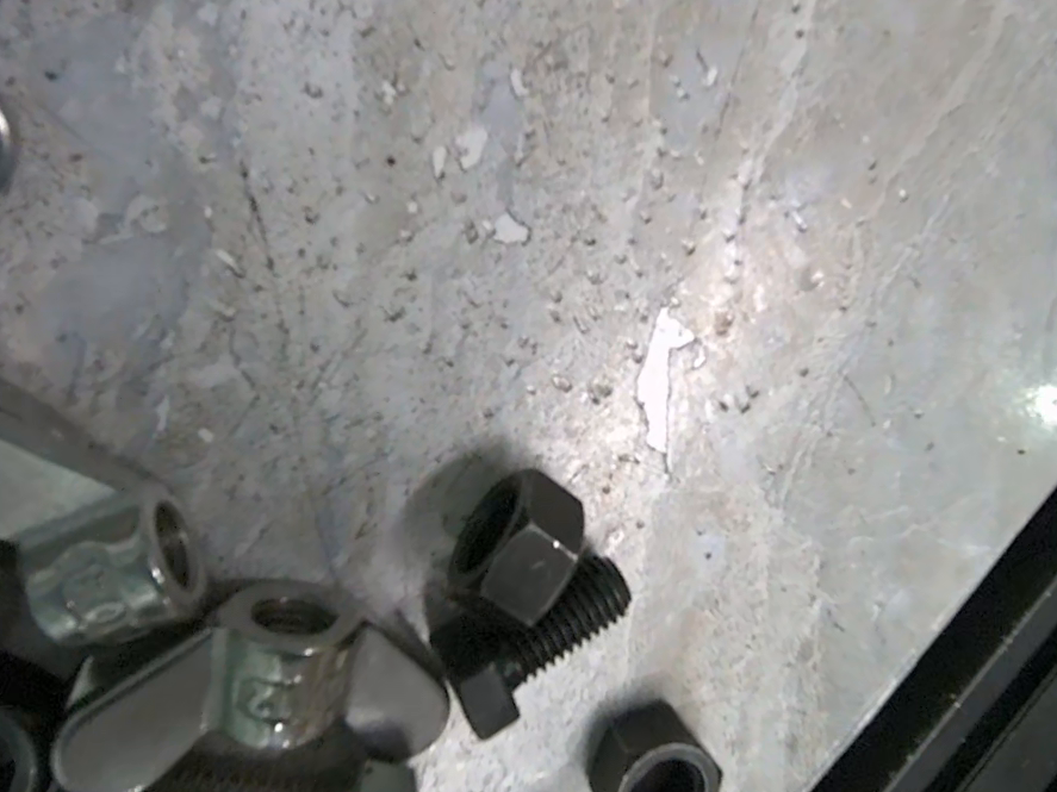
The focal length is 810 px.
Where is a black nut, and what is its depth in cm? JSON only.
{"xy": [513, 563], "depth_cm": 11.6}
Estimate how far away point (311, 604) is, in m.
0.12
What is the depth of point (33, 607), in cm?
10.1
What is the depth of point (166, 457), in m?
0.12
